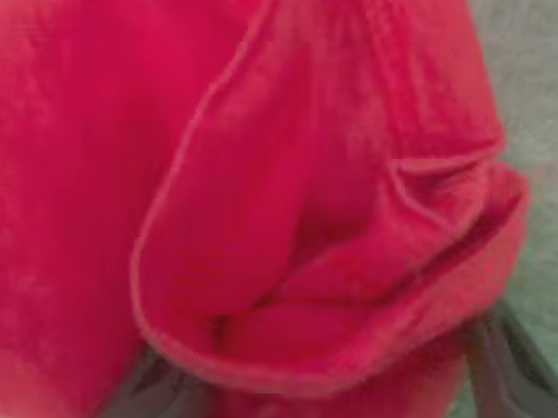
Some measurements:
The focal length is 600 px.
> What's the camera depth reading for the spot at pixel (510, 76) in cm? Round it. Spell it out.
Ten centimetres
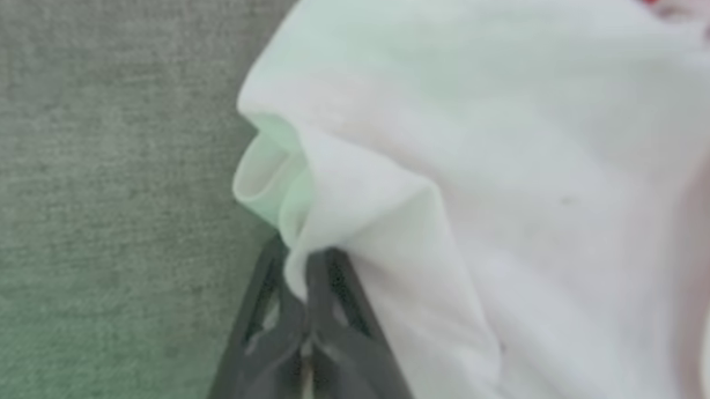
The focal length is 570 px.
> What's the camera depth reading for the spot at pixel (58, 282) in cm? Round it. Spell it out.
Nine centimetres
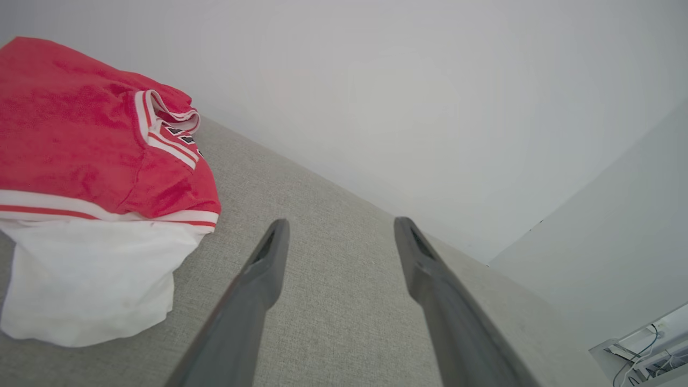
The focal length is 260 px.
> What's the camera depth reading for the spot at pixel (388, 14) in cm? Round it. Spell it out.
Forty-six centimetres
